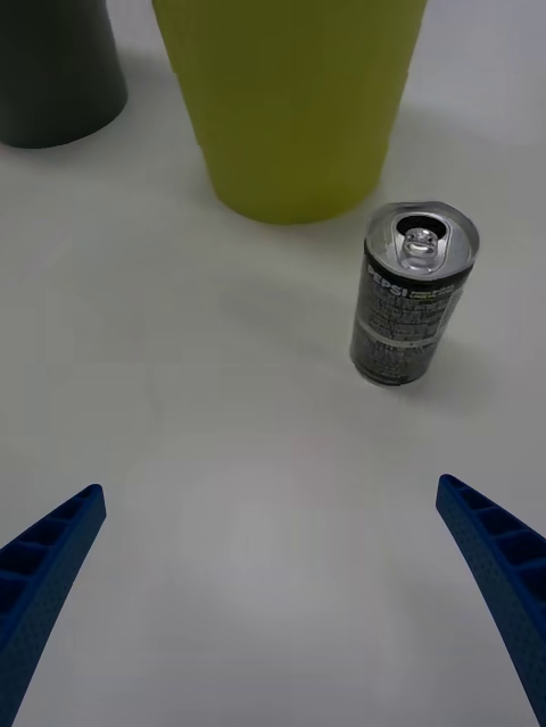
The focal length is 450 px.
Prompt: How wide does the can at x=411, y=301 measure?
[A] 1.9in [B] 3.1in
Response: [A] 1.9in

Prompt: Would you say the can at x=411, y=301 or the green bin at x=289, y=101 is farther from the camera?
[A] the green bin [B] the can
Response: [A] the green bin

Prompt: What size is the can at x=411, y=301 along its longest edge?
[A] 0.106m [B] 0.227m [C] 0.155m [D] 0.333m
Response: [A] 0.106m

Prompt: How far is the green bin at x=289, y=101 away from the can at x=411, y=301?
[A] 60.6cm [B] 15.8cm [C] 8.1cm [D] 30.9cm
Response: [B] 15.8cm

